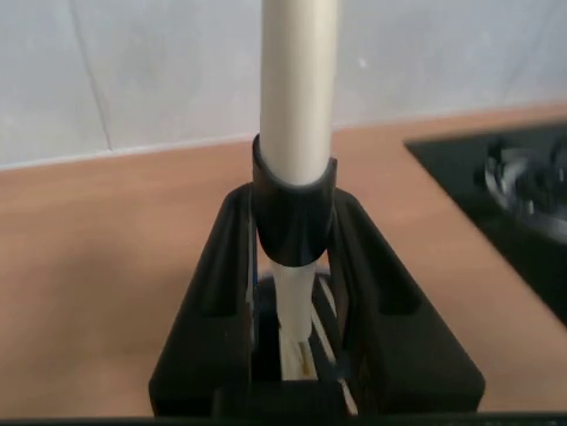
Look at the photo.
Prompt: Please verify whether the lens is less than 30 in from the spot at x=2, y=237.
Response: Yes

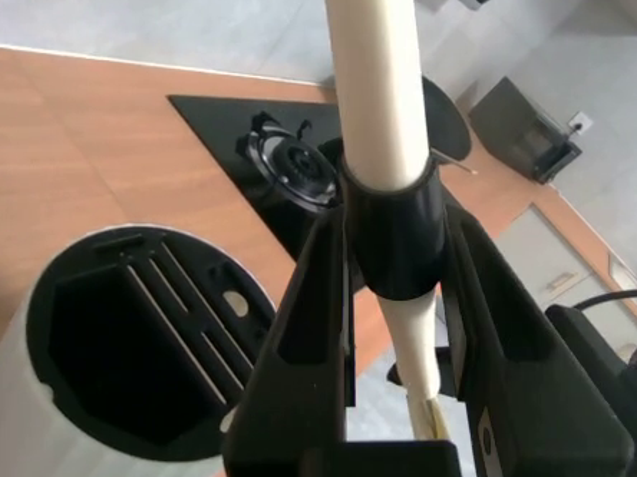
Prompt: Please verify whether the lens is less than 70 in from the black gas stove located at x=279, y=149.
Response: Yes

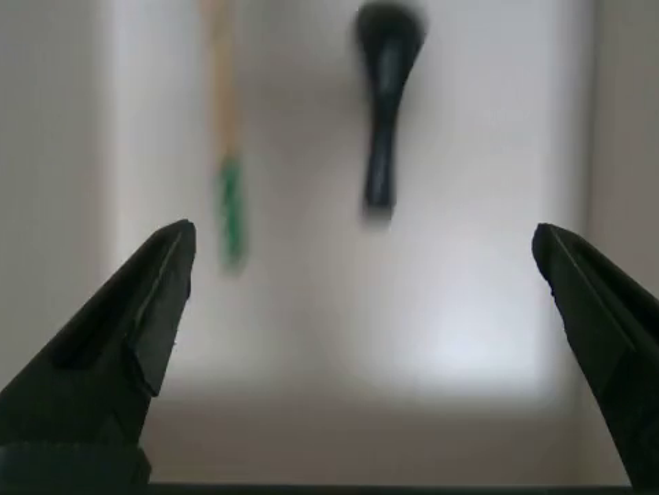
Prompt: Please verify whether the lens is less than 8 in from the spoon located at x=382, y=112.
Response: No

